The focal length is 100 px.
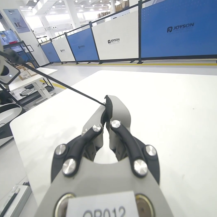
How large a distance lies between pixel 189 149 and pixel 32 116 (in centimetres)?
51.5

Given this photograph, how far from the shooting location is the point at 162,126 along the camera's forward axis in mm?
235

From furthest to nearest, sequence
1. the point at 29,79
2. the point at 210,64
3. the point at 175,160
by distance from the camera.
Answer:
the point at 210,64 > the point at 29,79 > the point at 175,160

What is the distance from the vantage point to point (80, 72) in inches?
104.50

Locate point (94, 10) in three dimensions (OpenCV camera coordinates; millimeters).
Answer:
(-647, -4644, 4088)

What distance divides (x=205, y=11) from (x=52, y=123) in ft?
7.985

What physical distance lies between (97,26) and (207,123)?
296.7 cm

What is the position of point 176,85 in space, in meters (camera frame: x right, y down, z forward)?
(0.256, -0.088, 0.340)

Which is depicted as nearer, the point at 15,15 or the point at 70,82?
the point at 70,82

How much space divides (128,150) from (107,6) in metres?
6.264

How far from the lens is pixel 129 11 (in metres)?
1.773

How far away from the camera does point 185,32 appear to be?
5.074 feet

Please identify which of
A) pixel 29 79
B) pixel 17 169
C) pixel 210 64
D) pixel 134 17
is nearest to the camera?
pixel 17 169

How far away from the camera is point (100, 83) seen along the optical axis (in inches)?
19.37

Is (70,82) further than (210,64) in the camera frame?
Yes

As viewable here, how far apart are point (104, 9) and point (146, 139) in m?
6.199

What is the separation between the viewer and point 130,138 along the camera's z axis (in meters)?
0.079

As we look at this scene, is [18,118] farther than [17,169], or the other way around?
[17,169]

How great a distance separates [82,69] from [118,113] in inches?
118.91

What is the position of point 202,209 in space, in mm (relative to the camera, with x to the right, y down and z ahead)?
(127, 136, 130)

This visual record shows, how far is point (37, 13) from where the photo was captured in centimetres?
387.2

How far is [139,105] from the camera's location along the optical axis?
0.304m

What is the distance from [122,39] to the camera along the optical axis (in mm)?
2128
